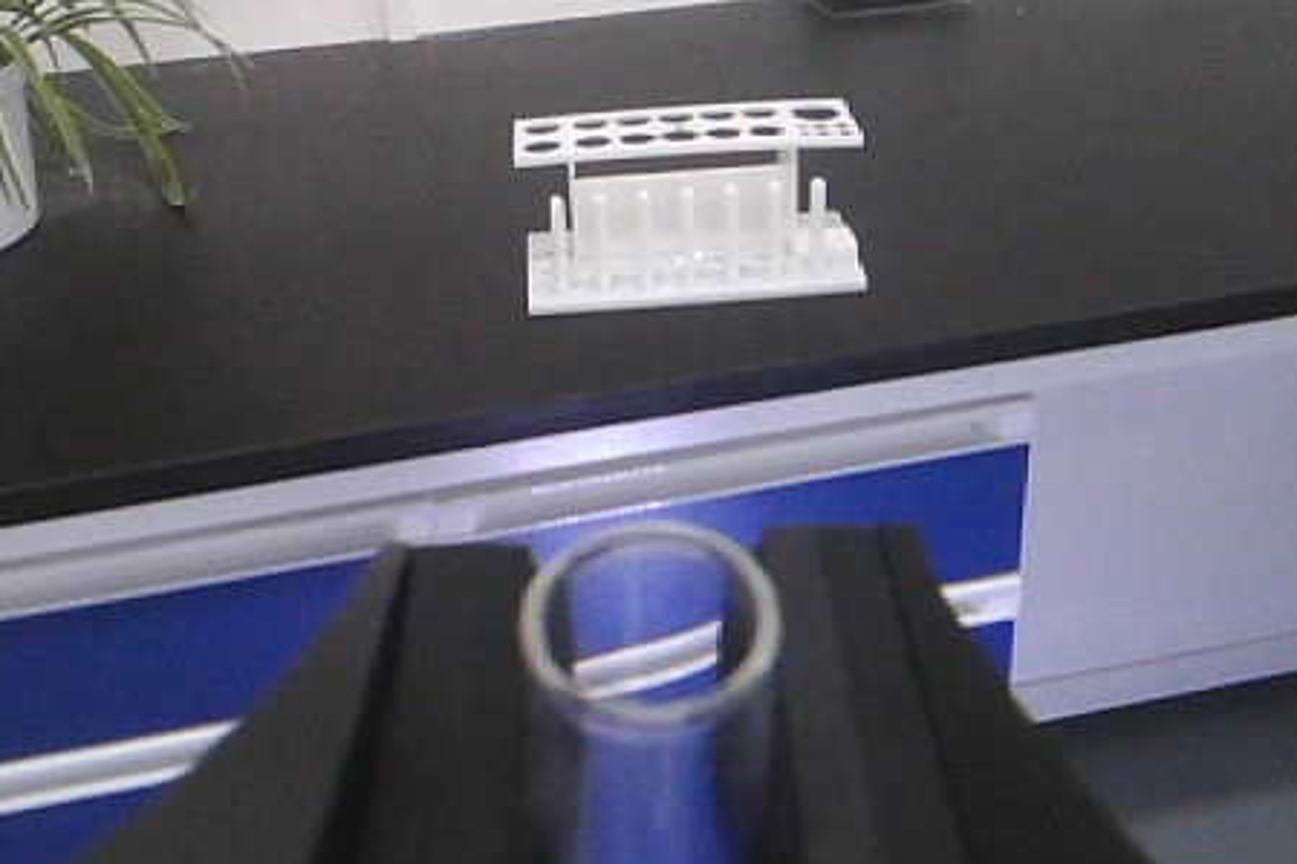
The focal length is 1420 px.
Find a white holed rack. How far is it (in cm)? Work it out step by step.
Position in the image: (717, 226)
Endpoints: (685, 105), (700, 300)
Span in pixels = √((700 − 685)² + (300 − 105)²) = 196 px
Actual span ≈ 12.9 cm
Distance from the camera = focal length × actual span / span in pixels = 1420 × 12.9 / 196 = 93.5 cm
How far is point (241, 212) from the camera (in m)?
1.048
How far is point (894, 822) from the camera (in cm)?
8.4
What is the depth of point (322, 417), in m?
0.797
